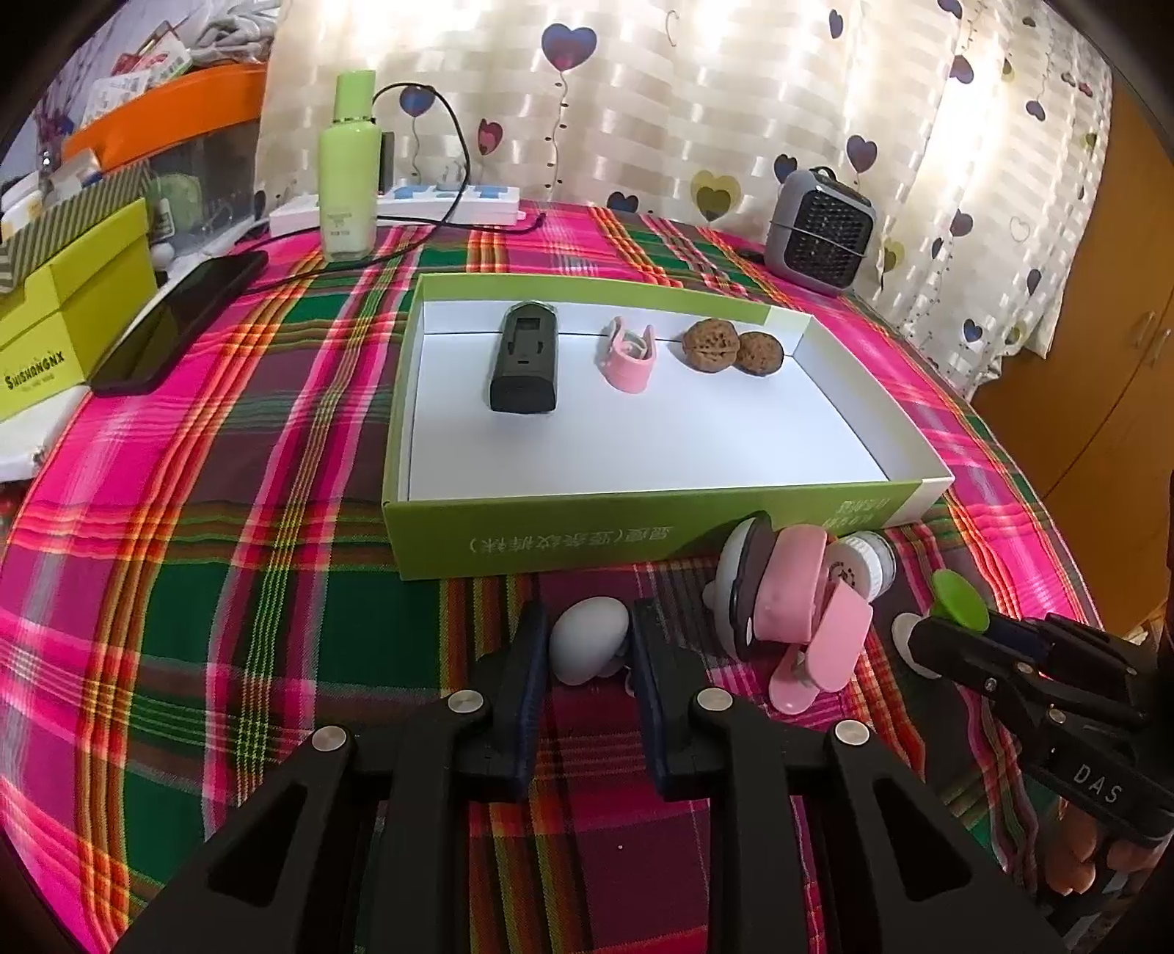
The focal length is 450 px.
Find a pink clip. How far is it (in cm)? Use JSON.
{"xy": [629, 359], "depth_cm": 19.5}
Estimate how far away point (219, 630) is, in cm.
10.1
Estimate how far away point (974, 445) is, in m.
0.28
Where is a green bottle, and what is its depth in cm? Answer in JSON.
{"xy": [348, 144], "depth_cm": 20.5}
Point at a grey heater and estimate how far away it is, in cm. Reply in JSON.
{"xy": [821, 223], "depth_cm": 35.9}
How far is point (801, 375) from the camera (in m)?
0.26
